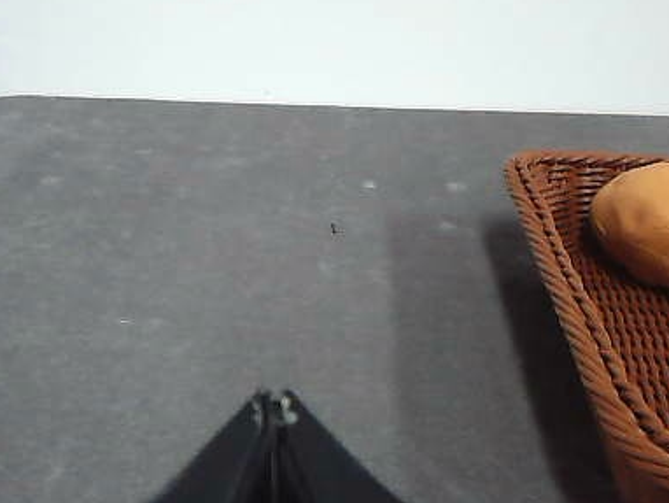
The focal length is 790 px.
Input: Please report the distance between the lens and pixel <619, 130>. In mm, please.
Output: 724 mm
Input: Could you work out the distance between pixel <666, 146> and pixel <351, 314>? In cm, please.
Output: 40.1 cm
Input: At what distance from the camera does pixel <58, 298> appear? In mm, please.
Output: 414 mm
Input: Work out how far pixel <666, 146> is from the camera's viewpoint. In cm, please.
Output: 69.2 cm
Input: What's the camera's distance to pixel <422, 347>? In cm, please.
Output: 39.6 cm
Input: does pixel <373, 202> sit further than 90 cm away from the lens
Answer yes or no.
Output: No
